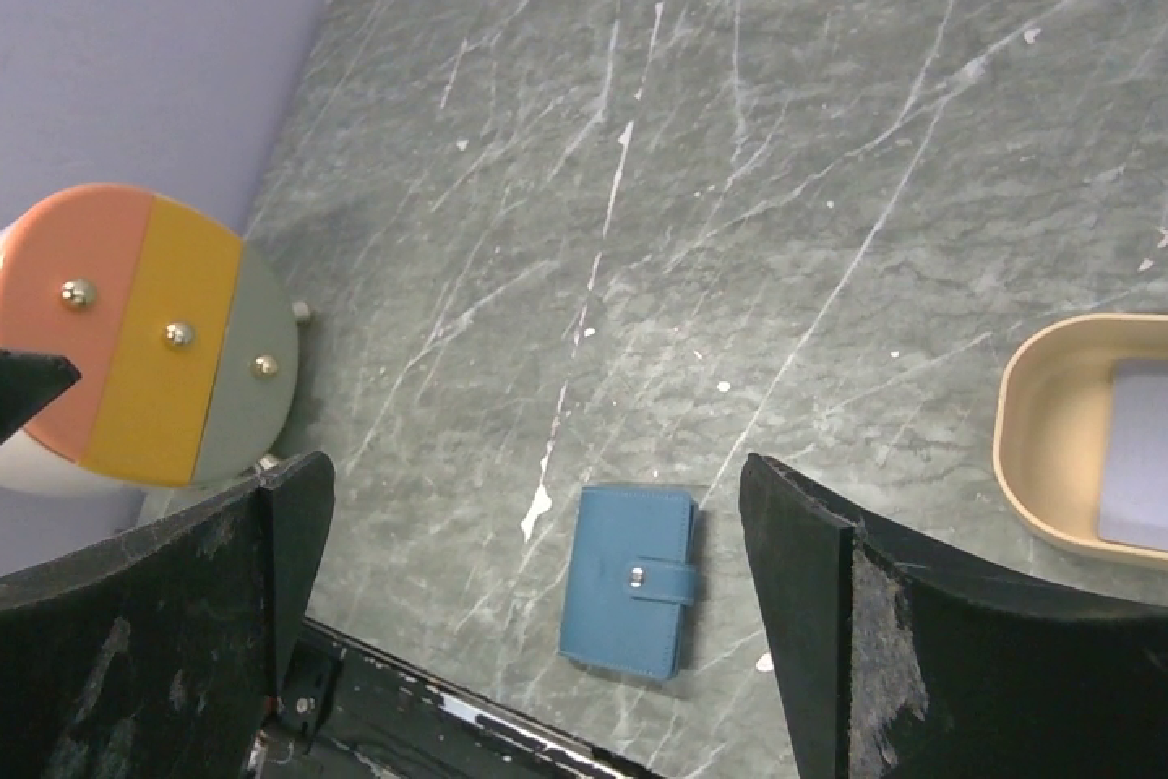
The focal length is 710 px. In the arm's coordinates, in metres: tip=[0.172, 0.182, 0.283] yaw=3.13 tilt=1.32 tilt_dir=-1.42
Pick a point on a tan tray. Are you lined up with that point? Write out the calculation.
Tan tray: pixel (1056, 377)
Going straight down, the gripper lands at: (830, 598)
Error right in the image ≈ 0.120 m
Error up in the image ≈ 0.092 m
Image right, in the arm's axes = (cos(yaw), sin(yaw)) = (cos(3.13), sin(3.13)) = (-1.000, 0.012)
Image up, in the arm's axes = (-sin(yaw), cos(yaw)) = (-0.012, -1.000)
Move = error right · image right + error up · image up = 0.120 · (-1.000, 0.012) + 0.092 · (-0.012, -1.000) = (-0.121, -0.091) m
Target = tip + move = (0.172, 0.182) + (-0.121, -0.091) = (0.051, 0.091) m
Length of the move = √((-0.121)² + (-0.091)²) = 0.151 m
Lined up (within 0.02 m)? 0.151 ≥ 0.02, so no
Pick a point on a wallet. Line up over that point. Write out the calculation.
Wallet: pixel (631, 575)
Going straight down, the gripper lands at: (830, 598)
Error right in the image ≈ -0.105 m
Error up in the image ≈ 0.018 m
Image right, in the arm's axes = (cos(yaw), sin(yaw)) = (cos(3.13), sin(3.13)) = (-1.000, 0.012)
Image up, in the arm's axes = (-sin(yaw), cos(yaw)) = (-0.012, -1.000)
Move = error right · image right + error up · image up = -0.105 · (-1.000, 0.012) + 0.018 · (-0.012, -1.000) = (0.105, -0.019) m
Target = tip + move = (0.172, 0.182) + (0.105, -0.019) = (0.277, 0.163) m
Length of the move = √(0.105² + (-0.019)²) = 0.107 m
Lined up before moving (within 0.02 m)? 0.107 ≥ 0.02, so no
